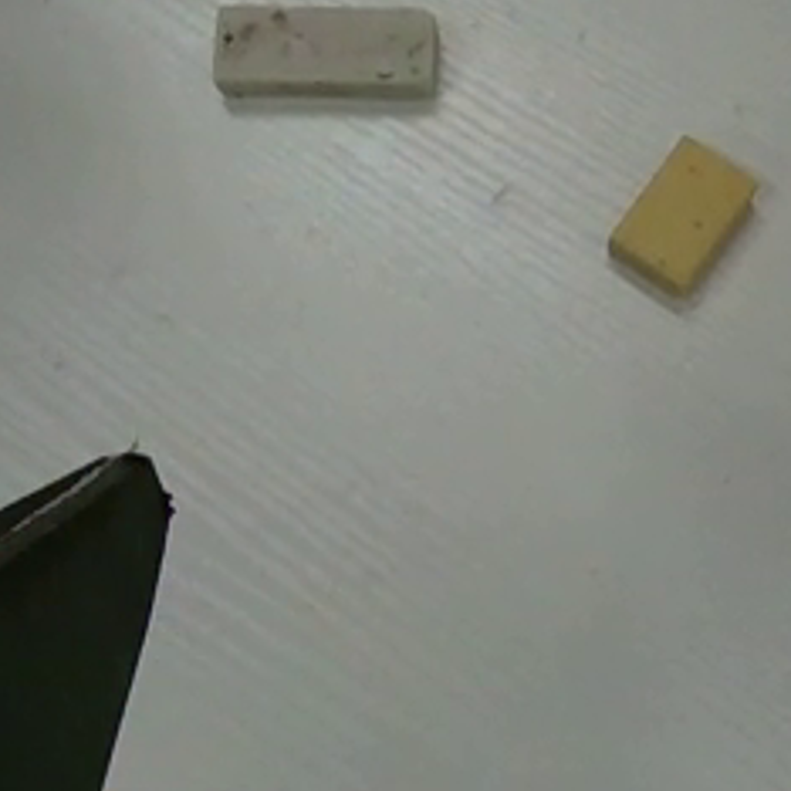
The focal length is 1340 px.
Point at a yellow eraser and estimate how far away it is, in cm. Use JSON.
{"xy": [698, 204], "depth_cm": 31.3}
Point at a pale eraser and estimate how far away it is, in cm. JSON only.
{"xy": [275, 52], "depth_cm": 32.3}
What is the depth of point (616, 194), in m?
0.326
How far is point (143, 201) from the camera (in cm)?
32.4
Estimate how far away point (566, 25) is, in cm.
33.7
